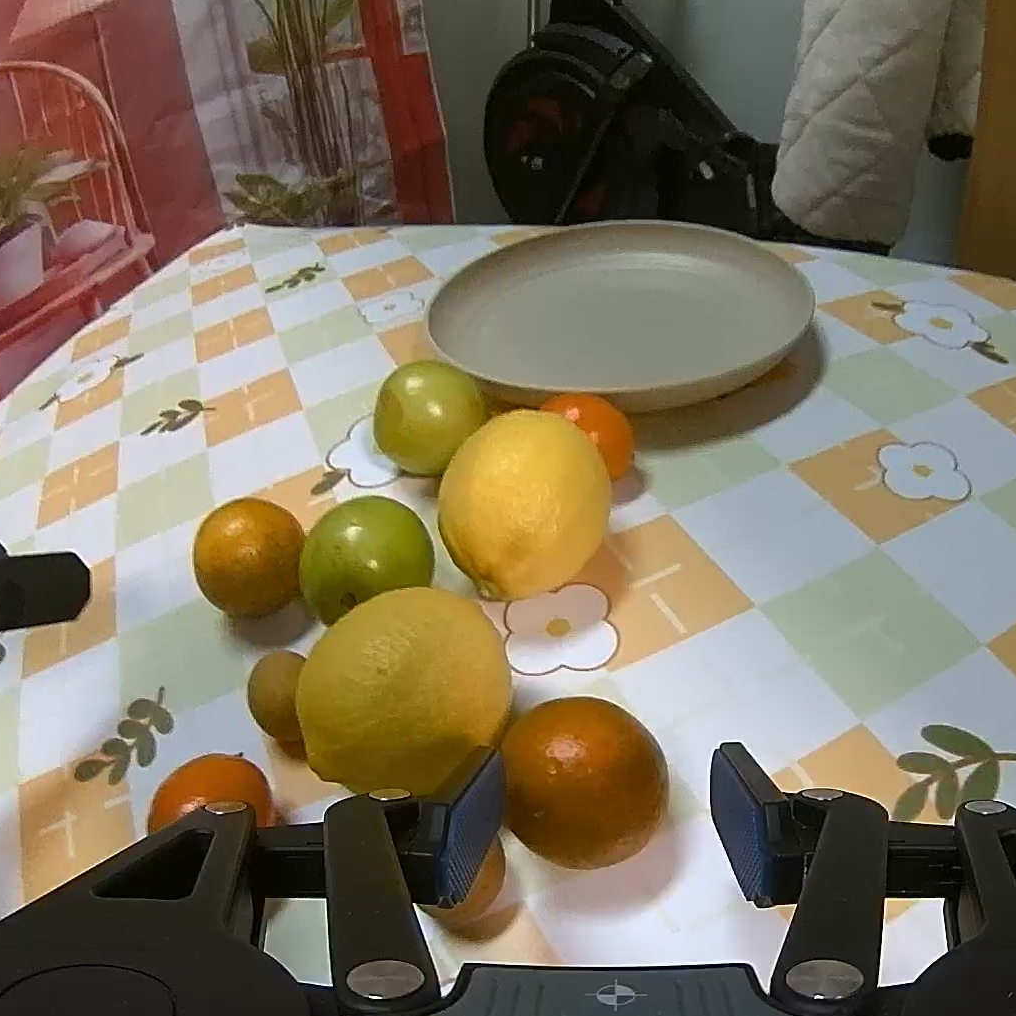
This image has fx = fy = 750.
Suppose a calibration error shifted a marker from the green fruit @ (366, 548) to the yellow fruit @ (521, 507). In which direction is the shift, left or right?
(1) right
(2) left
(1) right
If some code reports x(the orange @ (588, 773)) > x(the green fruit @ (366, 548)) for this photo, which way across the image, right or left, does its x-axis run?
(1) left
(2) right
(2) right
